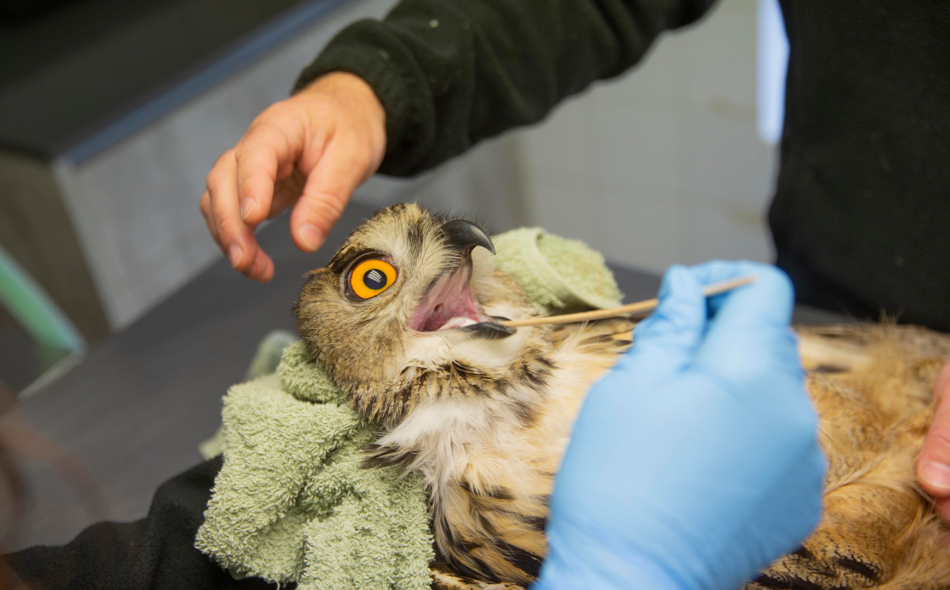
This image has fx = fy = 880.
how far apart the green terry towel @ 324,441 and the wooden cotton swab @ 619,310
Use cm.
18.9
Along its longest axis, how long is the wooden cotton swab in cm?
14.7
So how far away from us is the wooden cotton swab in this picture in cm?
51.1
